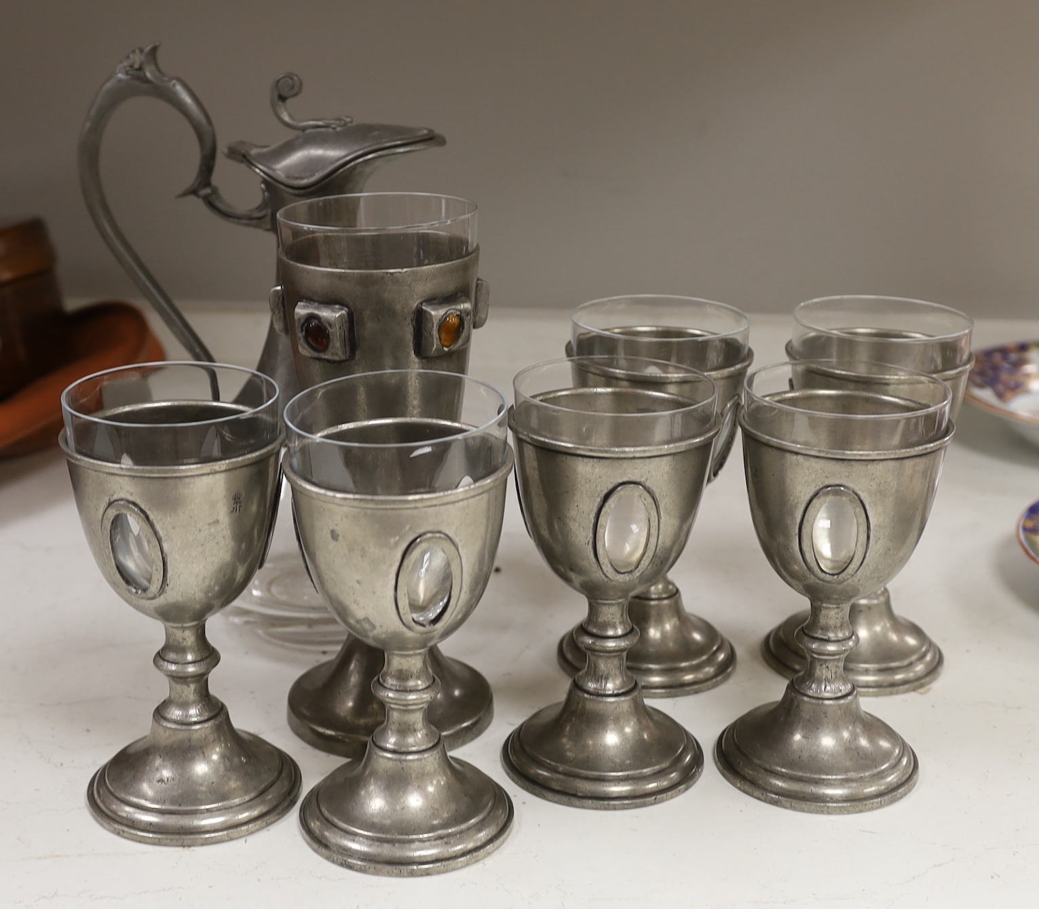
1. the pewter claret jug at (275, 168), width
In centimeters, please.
14.7 centimeters
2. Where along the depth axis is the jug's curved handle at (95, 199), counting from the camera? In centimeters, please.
80.2 centimeters
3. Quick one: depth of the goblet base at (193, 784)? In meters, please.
0.665 meters
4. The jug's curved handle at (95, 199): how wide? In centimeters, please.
7.4 centimeters
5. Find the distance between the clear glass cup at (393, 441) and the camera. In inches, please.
25.7 inches
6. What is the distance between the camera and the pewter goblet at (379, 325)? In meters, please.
0.684 meters
